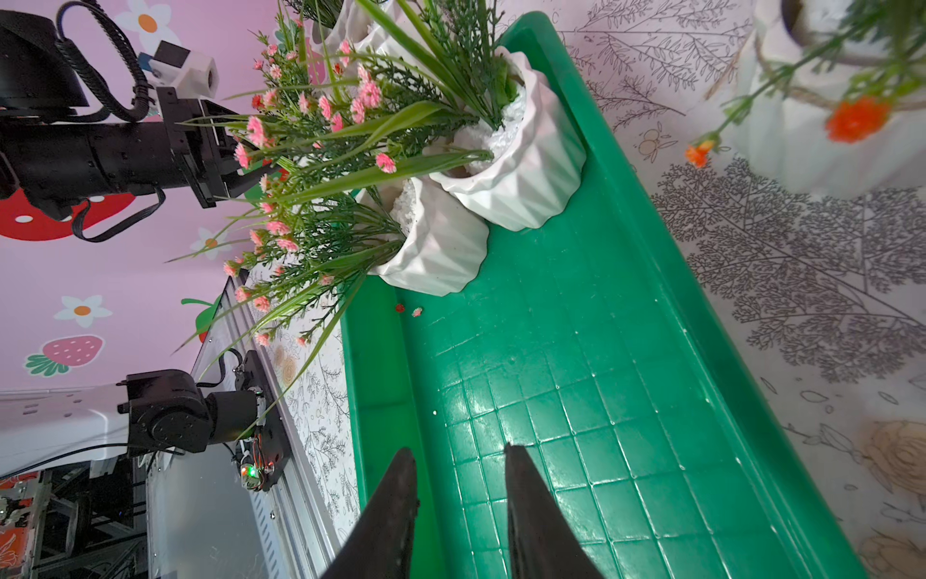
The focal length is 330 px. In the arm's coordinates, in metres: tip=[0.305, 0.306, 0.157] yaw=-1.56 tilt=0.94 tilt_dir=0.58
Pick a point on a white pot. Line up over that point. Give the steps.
White pot: at (522, 191)
Where the gripper would land: (593, 425)
Gap right in the picture ≈ -0.014 m
Gap up in the picture ≈ 0.131 m
Picture right, in the arm's axes = (cos(yaw), sin(yaw)) = (cos(-1.56), sin(-1.56)) = (0.011, -1.000)
Picture up, in the arm's axes = (-sin(yaw), cos(yaw)) = (1.000, 0.011)
Move = gap right × picture right + gap up × picture up = -0.014 × (0.011, -1.000) + 0.131 × (1.000, 0.011) = (0.131, 0.015) m
Goal = tip + move = (0.305, 0.306) + (0.131, 0.015) = (0.436, 0.321) m
Length of the move = √(0.131² + 0.015²) = 0.132 m
Lined up before the move (within 0.02 m)? 0.132 ≥ 0.02, so no
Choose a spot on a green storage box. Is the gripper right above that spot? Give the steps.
Green storage box: at (577, 358)
Where the gripper would land: (593, 425)
Gap right in the picture ≈ -0.007 m
Gap up in the picture ≈ 0.039 m
Picture right, in the arm's axes = (cos(yaw), sin(yaw)) = (cos(-1.56), sin(-1.56)) = (0.011, -1.000)
Picture up, in the arm's axes = (-sin(yaw), cos(yaw)) = (1.000, 0.011)
Move = gap right × picture right + gap up × picture up = -0.007 × (0.011, -1.000) + 0.039 × (1.000, 0.011) = (0.039, 0.007) m
Goal = tip + move = (0.305, 0.306) + (0.039, 0.007) = (0.344, 0.313) m
Length of the move = √(0.039² + 0.007²) = 0.040 m
Lined up (within 0.02 m)? 0.040 ≥ 0.02, so no
